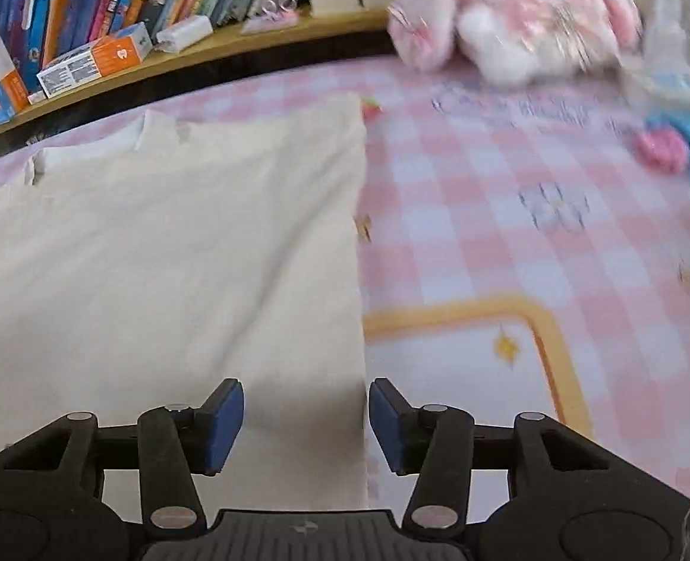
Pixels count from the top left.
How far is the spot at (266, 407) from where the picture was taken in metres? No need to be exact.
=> 0.17 m
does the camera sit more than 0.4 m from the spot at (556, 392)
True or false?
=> false
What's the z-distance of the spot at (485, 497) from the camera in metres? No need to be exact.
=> 0.15 m
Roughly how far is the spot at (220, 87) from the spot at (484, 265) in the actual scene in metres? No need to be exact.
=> 0.34 m
